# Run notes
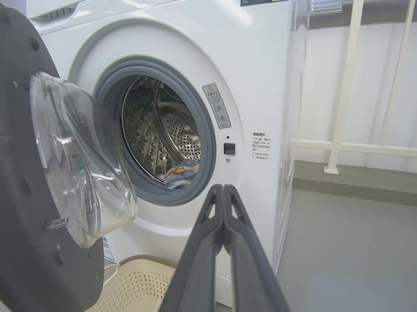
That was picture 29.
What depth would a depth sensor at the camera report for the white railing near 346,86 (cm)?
Approximately 91.0 centimetres
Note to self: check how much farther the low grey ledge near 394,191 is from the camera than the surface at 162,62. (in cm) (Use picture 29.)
Approximately 52.5 centimetres
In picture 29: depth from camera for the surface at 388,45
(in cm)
Approximately 87.2 centimetres
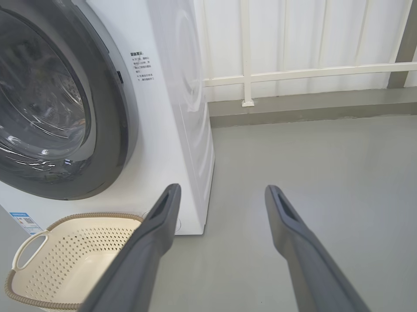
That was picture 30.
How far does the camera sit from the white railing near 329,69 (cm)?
Approximately 107.4 centimetres
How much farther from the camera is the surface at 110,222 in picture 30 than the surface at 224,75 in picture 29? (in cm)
22.3 centimetres
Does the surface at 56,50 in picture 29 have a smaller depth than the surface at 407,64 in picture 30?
Yes
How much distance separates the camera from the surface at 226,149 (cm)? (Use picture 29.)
Approximately 40.7 centimetres
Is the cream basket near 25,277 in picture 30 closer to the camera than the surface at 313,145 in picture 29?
Yes
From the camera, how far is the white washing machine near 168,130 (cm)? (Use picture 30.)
Approximately 42.1 centimetres
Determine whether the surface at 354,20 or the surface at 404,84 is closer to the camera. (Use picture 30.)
The surface at 354,20
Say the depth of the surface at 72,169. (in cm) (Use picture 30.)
Approximately 46.0 centimetres
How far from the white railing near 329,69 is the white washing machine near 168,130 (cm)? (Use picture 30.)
Approximately 104.3 centimetres
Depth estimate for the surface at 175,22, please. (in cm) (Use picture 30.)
Approximately 42.5 centimetres
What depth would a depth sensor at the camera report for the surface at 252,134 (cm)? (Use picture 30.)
Approximately 108.7 centimetres
